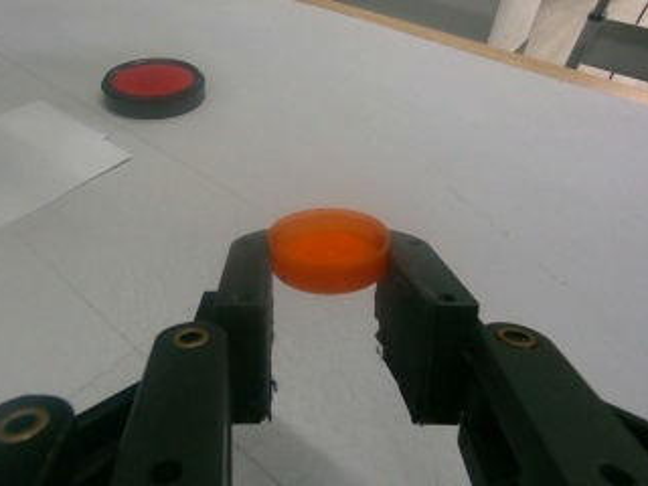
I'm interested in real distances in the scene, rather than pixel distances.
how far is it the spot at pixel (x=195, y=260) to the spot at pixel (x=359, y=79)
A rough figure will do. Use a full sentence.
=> The segment joining the spot at pixel (x=195, y=260) and the spot at pixel (x=359, y=79) has a length of 0.22 m.
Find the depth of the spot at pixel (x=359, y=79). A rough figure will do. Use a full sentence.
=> The distance from the camera to the spot at pixel (x=359, y=79) is 0.35 m.
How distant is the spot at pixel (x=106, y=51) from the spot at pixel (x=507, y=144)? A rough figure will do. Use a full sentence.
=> The distance of the spot at pixel (x=507, y=144) from the spot at pixel (x=106, y=51) is about 0.31 m.
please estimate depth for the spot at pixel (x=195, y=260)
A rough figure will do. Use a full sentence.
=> Seen from the camera, the spot at pixel (x=195, y=260) lies at a depth of 0.19 m.
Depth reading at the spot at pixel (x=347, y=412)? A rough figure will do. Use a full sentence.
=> The camera is separated from the spot at pixel (x=347, y=412) by 0.15 m.
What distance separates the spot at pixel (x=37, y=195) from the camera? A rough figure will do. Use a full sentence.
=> The distance from the camera to the spot at pixel (x=37, y=195) comes out to 0.21 m.
